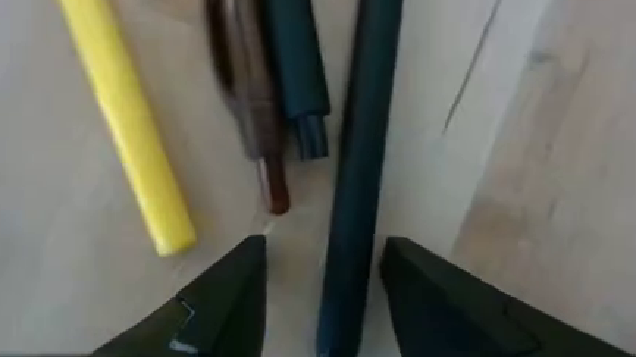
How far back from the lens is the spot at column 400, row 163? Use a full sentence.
From the viewpoint of this photo, the spot at column 400, row 163 is 10.8cm away.
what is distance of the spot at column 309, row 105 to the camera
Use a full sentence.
The camera sees the spot at column 309, row 105 at a depth of 9.7cm.
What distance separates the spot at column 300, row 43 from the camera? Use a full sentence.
From where the picture was taken, the spot at column 300, row 43 is about 9.7cm away.
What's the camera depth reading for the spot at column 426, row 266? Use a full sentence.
The spot at column 426, row 266 is at a depth of 8.9cm.
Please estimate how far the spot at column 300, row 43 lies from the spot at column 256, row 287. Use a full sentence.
The spot at column 300, row 43 and the spot at column 256, row 287 are 4.9cm apart.
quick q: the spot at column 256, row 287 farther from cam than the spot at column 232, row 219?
no
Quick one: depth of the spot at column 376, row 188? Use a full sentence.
The spot at column 376, row 188 lies at roughly 10.2cm from the camera.
